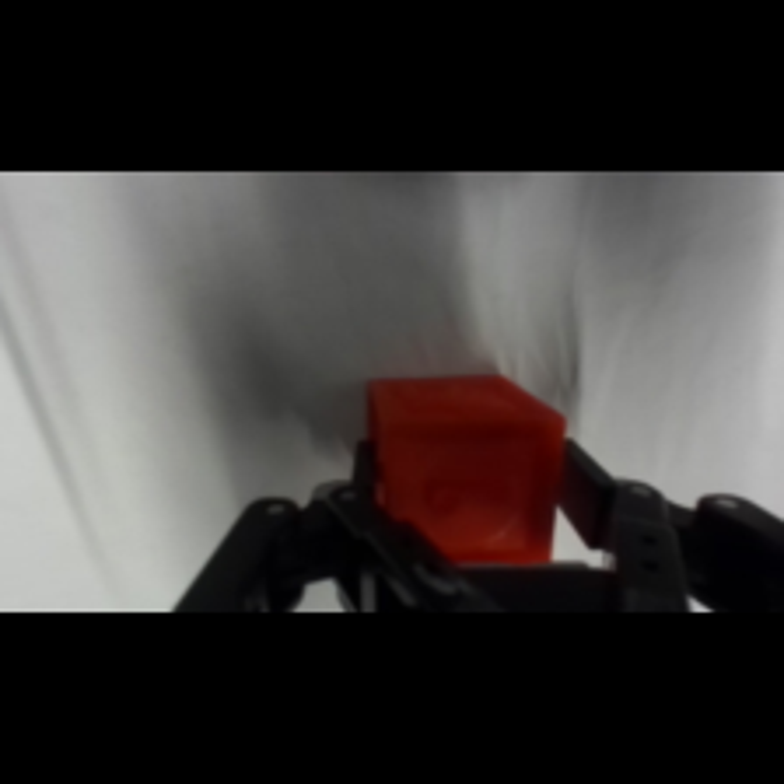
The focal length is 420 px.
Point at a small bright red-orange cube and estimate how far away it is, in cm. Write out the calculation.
Position in the image: (463, 470)
Edges: (372, 470), (561, 470)
Span in the image = 561 - 372 = 189 px
Physical span ≈ 6.1 cm
Distance = focal length · physical span / span in the image = 420 · 6.1 / 189 = 13.6 cm
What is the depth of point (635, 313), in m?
0.165
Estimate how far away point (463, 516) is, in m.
0.138
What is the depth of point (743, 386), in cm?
17.8
